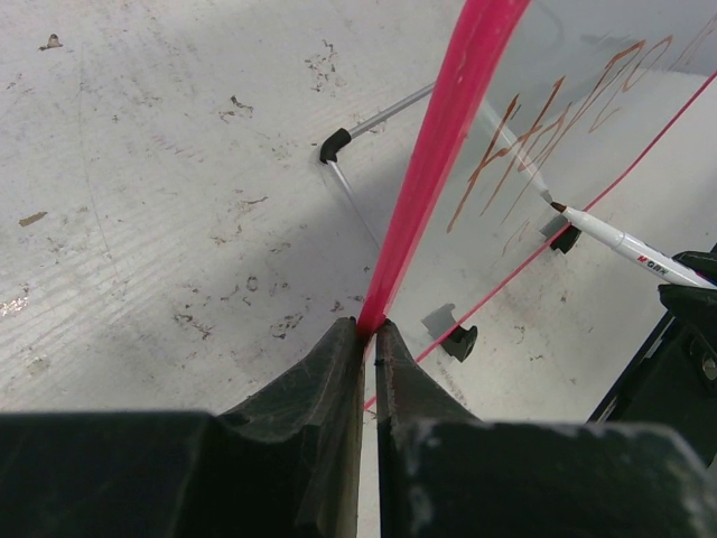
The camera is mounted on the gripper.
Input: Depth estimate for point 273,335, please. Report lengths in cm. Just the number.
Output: 29.1
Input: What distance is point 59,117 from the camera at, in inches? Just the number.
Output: 10.0
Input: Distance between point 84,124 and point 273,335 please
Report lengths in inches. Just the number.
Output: 5.9
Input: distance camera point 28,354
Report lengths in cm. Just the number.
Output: 23.8
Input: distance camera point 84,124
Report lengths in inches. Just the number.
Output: 10.2
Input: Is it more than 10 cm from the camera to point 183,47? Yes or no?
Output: Yes
